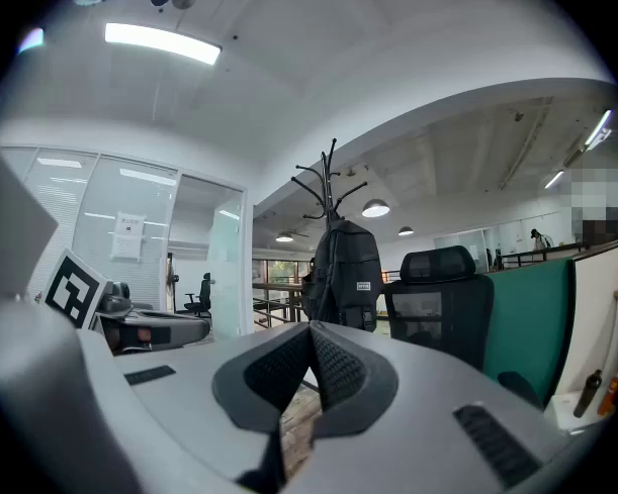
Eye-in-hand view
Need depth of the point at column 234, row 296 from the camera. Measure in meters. 1.853 meters.
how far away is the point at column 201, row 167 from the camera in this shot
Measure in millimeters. 1643 millimeters.
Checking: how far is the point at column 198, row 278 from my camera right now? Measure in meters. 3.503 meters.
